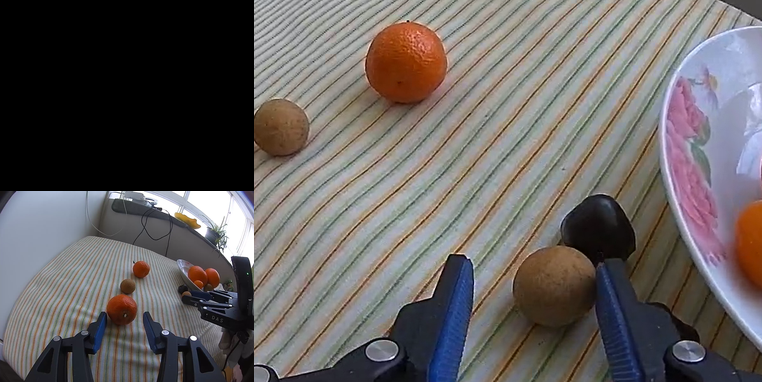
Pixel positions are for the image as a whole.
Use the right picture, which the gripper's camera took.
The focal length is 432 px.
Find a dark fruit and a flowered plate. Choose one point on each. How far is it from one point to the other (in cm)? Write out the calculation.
Dark fruit: pixel (597, 220), depth ≈ 13.2 cm
Flowered plate: pixel (695, 132), depth ≈ 14.7 cm
Gap in the image plane ≈ 4.8 cm
Depth gap = 14.7 − 13.2 = 1.5 cm
Straight-line distance = √(gap in the image plane² + depth gap²) = √(4.8² + 1.5²) = 5.0 cm
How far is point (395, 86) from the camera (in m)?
0.179
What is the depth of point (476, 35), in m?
0.222
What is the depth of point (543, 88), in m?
0.195
